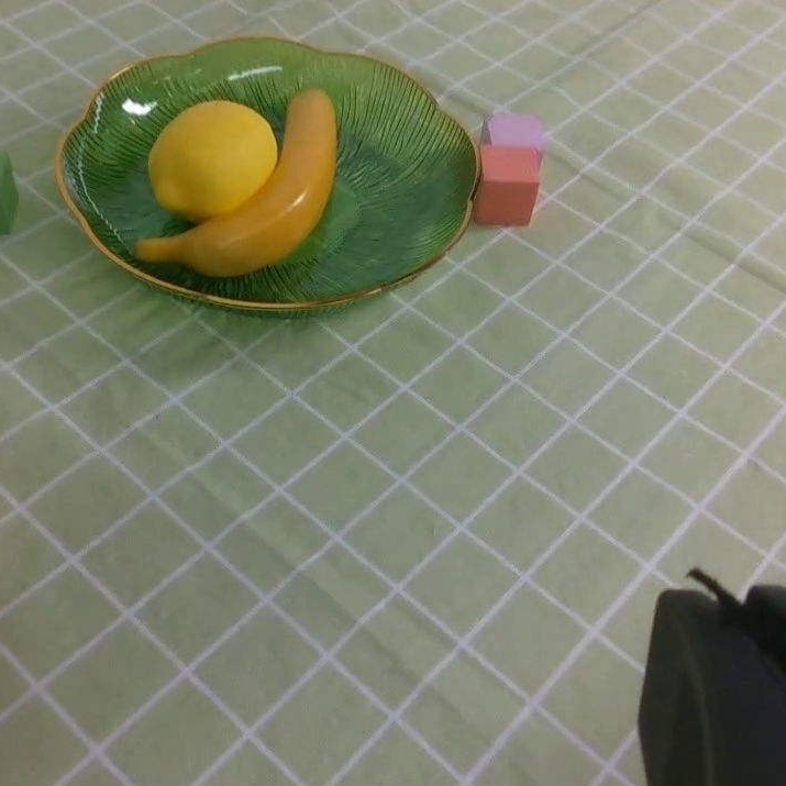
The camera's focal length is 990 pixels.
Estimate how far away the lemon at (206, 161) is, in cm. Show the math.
Physical size: about 7.9 cm
Opposite edges: (158, 202), (261, 116)
Size in pixels = sqrt((261 - 158)^2 + (202 - 116)^2) = 134 px
Distance from the camera = focal length * physical size / size in pixels = 990 * 7.9 / 134 = 58.4 cm
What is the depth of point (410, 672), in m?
0.458
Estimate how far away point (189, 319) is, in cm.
58.6
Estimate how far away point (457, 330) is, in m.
0.602
